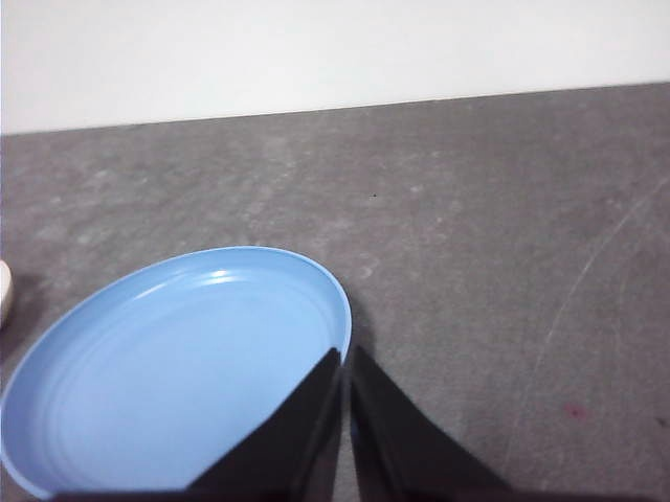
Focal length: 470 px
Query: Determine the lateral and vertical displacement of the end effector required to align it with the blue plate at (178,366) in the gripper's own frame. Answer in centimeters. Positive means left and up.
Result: (10.5, -10.5)
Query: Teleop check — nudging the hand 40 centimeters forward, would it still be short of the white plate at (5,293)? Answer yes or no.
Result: no
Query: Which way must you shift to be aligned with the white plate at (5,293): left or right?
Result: left
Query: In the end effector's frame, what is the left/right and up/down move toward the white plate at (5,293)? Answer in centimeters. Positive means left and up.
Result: (25.3, -8.6)
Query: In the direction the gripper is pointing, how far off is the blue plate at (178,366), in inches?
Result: 5.8
